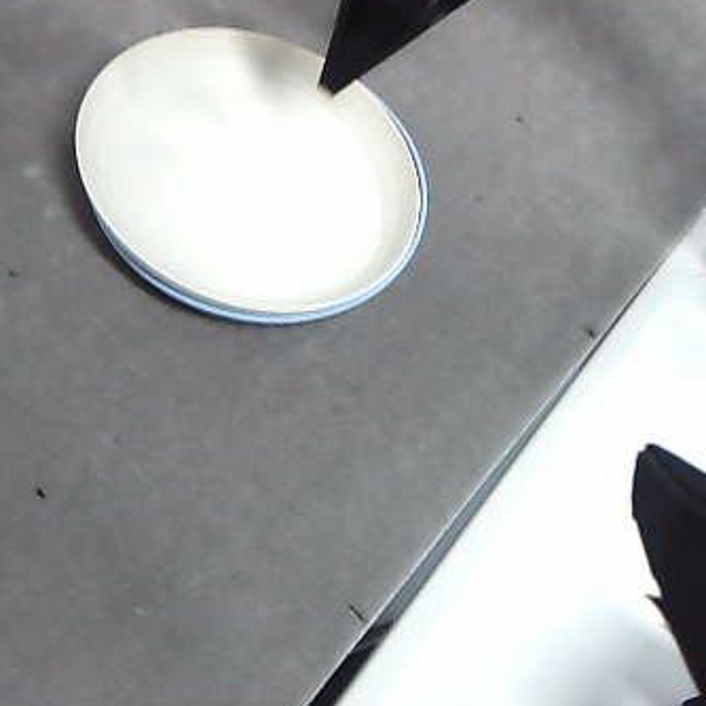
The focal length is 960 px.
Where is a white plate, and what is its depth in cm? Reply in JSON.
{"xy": [263, 197], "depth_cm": 56.3}
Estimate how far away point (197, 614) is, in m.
0.436
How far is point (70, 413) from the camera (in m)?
0.476
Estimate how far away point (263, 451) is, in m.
0.484
